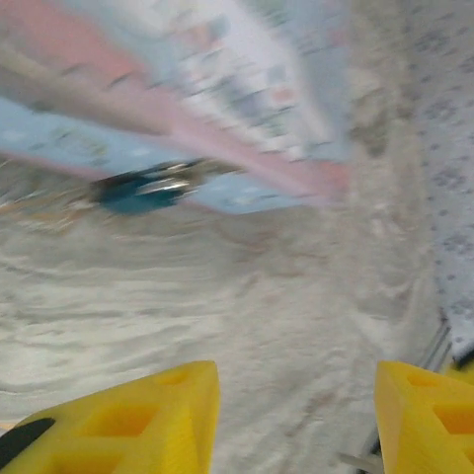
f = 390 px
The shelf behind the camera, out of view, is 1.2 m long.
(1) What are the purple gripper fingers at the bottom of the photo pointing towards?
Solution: The fingers are yellow, not purple; they point towards a pale, streaky surface.
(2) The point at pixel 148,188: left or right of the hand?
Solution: Left
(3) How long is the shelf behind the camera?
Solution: 1.2 m
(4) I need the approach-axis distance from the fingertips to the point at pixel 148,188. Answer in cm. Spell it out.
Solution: Eight centimetres
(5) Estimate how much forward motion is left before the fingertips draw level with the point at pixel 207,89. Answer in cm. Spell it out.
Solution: Seven centimetres
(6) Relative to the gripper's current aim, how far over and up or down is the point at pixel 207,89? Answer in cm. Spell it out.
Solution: Three centimetres to the left; six centimetres up
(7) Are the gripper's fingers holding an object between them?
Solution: No, nothing is held.
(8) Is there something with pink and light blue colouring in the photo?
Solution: Yes, there is a patterned pink and light blue item near the top.
